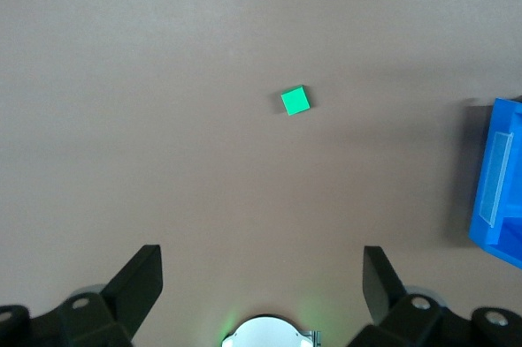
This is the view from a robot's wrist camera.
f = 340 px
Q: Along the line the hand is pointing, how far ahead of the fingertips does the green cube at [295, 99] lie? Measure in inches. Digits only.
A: 15.4
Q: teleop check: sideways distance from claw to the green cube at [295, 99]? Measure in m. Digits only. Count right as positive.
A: 0.026
